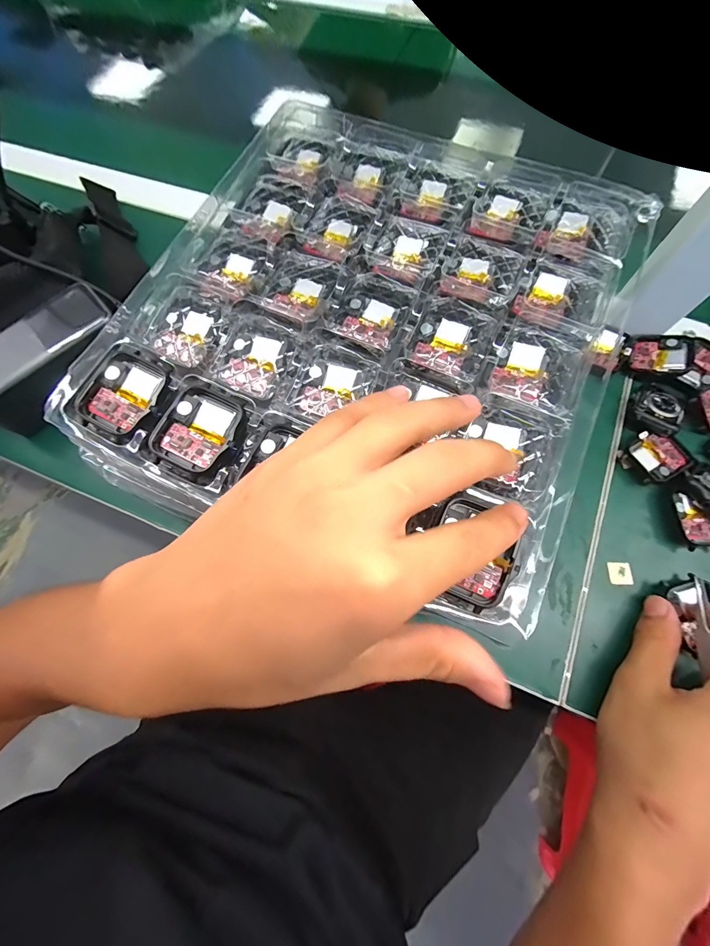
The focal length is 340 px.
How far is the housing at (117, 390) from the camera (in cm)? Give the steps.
Opposite edges: (145, 360), (98, 431)
Physical size ≈ 4.7 cm
Size in pixels = √((145 - 98)² + (431 - 360)²) = 85 px
Distance from the camera = focal length × physical size / size in pixels = 340 × 4.7 / 85 = 18.8 cm
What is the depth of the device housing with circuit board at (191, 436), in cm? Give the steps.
Opposite edges: (220, 397), (175, 466)
Physical size ≈ 4.4 cm
Size in pixels = √((220 - 175)² + (466 - 397)²) = 82 px
Distance from the camera = focal length × physical size / size in pixels = 340 × 4.4 / 82 = 18.2 cm
